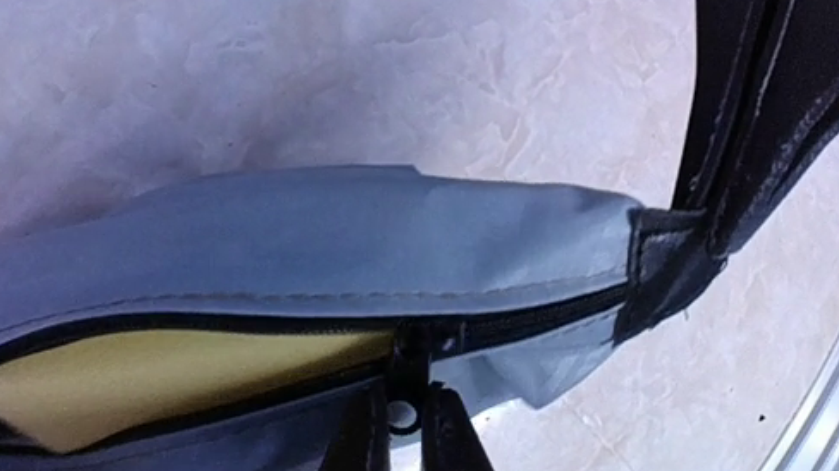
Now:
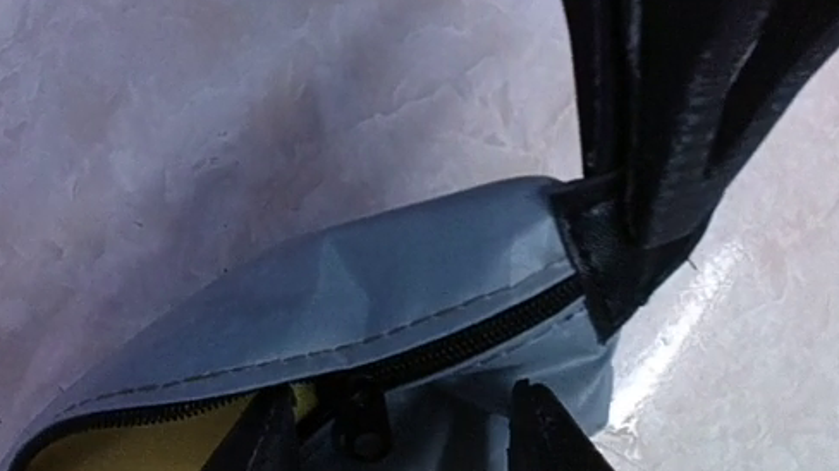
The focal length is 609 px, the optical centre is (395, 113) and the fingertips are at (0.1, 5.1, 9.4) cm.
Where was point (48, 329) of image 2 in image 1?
[28, 170]
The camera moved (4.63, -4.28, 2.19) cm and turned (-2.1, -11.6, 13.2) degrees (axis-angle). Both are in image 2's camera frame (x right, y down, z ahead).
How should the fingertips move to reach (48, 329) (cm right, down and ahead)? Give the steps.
Match in image 1: (28, 170)
Lens distortion: too large to triangulate
Depth by eye ≈ 19.4 cm
Right of the camera ≈ -13.1 cm
Down from the camera ≈ 8.2 cm
From the fingertips = (right, down, depth) - fingertips = (-13.1, 8.2, 19.4) - (0.1, 5.1, 9.4) = (-13.2, 3.1, 10.0) cm
Would closing now pinch that exact spot? no
